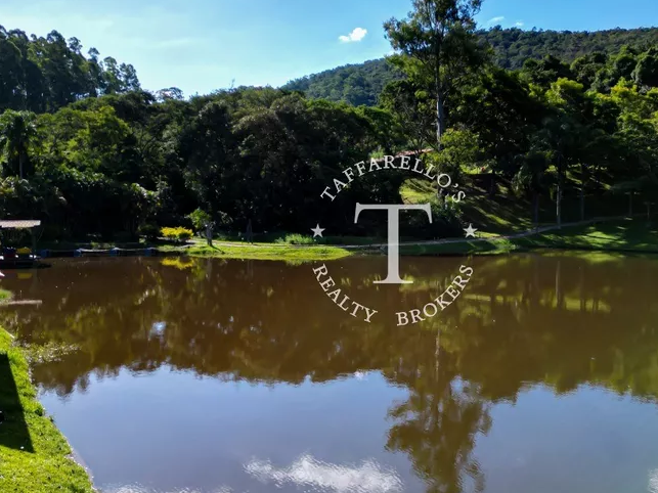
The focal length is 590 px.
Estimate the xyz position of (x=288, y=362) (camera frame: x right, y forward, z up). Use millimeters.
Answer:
(-780, 11967, -2299)

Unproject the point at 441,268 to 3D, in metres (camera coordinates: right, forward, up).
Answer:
(4.53, 23.42, -0.88)

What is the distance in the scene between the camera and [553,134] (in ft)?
97.9

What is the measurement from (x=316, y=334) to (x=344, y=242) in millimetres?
15374

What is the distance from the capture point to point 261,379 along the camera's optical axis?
1106 centimetres

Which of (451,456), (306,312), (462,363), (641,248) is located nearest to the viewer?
(451,456)

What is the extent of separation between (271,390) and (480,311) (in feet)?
24.7

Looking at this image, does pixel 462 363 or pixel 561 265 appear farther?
pixel 561 265

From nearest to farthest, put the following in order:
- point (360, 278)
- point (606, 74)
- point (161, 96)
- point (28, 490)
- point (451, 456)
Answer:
point (28, 490), point (451, 456), point (360, 278), point (606, 74), point (161, 96)

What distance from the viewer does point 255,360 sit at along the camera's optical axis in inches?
480

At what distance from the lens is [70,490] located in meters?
6.46

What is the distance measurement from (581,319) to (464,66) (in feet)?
72.6

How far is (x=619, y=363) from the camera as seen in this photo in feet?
36.6

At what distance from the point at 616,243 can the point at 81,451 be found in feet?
88.4

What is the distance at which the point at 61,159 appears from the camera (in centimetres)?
3472

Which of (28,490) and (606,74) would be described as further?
(606,74)

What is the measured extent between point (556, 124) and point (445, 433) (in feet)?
83.8

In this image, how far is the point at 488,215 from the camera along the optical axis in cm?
3355

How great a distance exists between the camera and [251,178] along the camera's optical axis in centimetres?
3242

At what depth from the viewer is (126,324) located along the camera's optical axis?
1533 centimetres

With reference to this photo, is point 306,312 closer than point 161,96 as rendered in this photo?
Yes

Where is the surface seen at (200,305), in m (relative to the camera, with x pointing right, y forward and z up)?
(-3.66, 17.65, -1.69)

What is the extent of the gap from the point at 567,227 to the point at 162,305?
22938 mm
